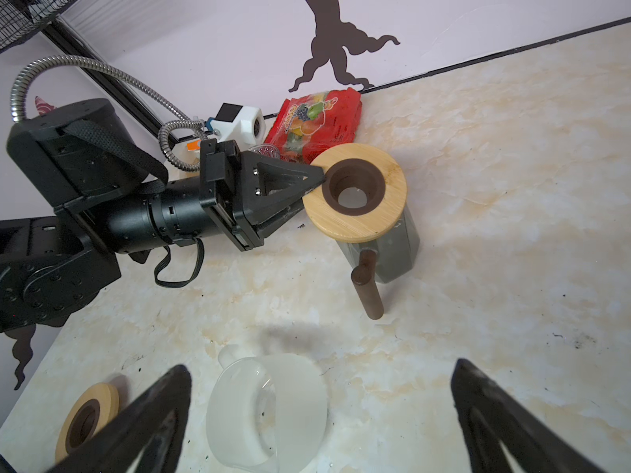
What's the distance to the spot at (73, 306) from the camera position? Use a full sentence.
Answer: The spot at (73, 306) appears at a camera distance of 8.9 in.
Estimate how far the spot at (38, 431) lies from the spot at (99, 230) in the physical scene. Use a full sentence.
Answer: A string stretched from the spot at (99, 230) to the spot at (38, 431) would measure 18.6 in.
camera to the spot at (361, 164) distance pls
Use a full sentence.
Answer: In camera coordinates, the spot at (361, 164) has a depth of 10.1 in.
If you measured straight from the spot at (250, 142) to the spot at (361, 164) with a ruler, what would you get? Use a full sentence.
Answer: From the spot at (250, 142) to the spot at (361, 164) it is 5.1 in.
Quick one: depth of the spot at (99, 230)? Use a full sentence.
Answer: The depth at the spot at (99, 230) is 9.1 in.
